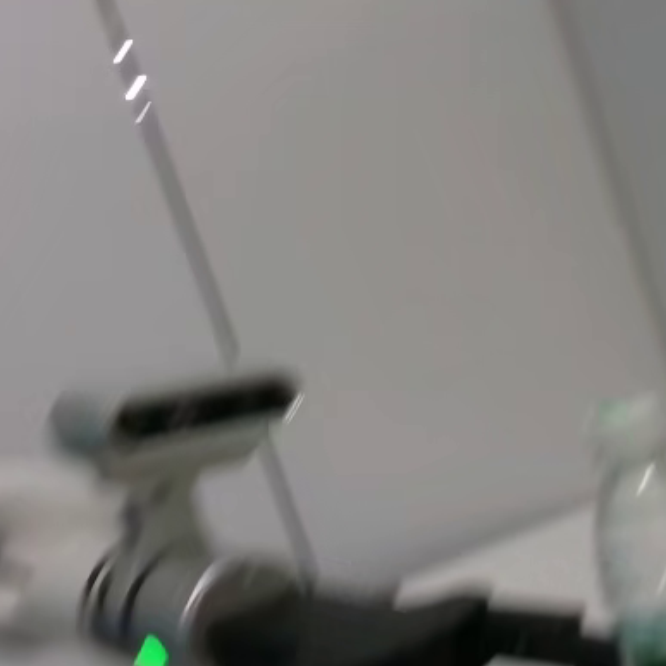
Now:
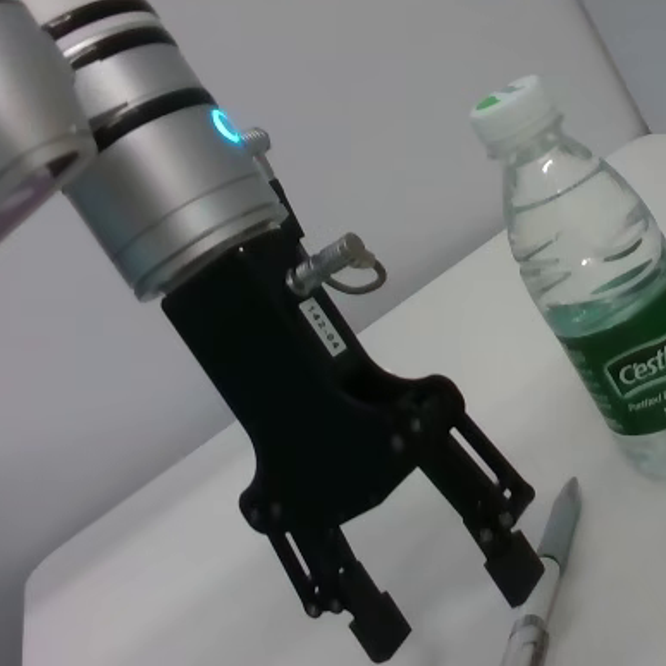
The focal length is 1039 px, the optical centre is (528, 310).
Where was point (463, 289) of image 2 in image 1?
[504, 573]
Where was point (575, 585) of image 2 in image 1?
out of view
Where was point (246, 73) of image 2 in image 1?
[354, 324]
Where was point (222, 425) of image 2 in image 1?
hidden
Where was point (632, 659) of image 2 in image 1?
out of view
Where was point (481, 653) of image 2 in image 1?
out of view
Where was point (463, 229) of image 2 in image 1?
[514, 512]
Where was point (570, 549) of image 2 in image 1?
out of view
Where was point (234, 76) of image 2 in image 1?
[343, 324]
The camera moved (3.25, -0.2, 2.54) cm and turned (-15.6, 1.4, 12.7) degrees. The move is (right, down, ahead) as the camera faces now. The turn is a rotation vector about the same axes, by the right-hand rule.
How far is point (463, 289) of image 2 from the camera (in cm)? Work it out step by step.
Same point in image 1: (504, 573)
Lens distortion: small
With the camera's turn undone = (504, 573) rotated by (15.6, -1.4, -12.7) degrees = (506, 289)
Disparity in x = 506 - 463 = 43 px
Pixels from centre = 506 - 528 = -22 px
Depth = (focal length * move right - pixels from centre * move ahead) / disparity = (1039 * 3.25 - (-22) * 2.54) / 43 = (3376.75 - (-55.88)) / 43 = 3432.63 / 43 = 79.8 cm
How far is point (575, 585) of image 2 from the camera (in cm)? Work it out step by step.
Same point in image 1: out of view, so can't triangulate
Depth by eye ~ 42.6 cm
